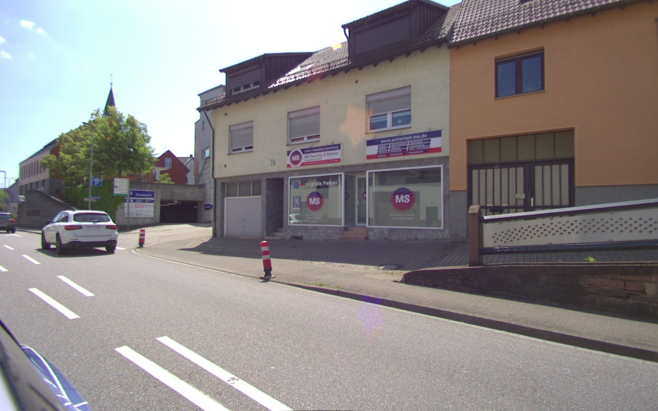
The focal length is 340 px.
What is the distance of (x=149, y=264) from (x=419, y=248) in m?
8.97

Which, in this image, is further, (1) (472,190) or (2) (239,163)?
(2) (239,163)

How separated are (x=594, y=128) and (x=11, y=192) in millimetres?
79262

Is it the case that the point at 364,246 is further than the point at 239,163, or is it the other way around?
the point at 239,163

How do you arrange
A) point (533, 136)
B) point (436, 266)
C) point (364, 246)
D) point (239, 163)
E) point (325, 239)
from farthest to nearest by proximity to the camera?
point (239, 163), point (325, 239), point (364, 246), point (533, 136), point (436, 266)

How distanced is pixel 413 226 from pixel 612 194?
5645 mm

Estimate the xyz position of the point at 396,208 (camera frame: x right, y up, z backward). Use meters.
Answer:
(2.69, -0.15, -12.73)

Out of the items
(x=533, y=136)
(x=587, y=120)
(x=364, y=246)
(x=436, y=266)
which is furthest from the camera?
(x=364, y=246)

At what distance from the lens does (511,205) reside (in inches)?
423

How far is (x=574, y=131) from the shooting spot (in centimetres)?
984

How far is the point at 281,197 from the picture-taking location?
17480mm

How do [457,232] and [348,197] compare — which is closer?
[457,232]

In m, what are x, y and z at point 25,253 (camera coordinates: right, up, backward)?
(-12.44, -2.01, -14.27)

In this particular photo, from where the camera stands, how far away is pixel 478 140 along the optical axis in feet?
36.5

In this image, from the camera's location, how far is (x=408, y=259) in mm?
9991

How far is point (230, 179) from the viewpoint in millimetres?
17821

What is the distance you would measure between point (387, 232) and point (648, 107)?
8026mm

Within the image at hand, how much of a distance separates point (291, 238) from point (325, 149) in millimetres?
4206

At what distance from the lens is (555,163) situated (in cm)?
1011

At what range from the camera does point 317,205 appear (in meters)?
14.8

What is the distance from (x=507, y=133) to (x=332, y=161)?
21.1ft

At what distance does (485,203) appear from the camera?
36.5ft

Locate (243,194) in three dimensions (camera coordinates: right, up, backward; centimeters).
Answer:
(-420, 53, -1797)
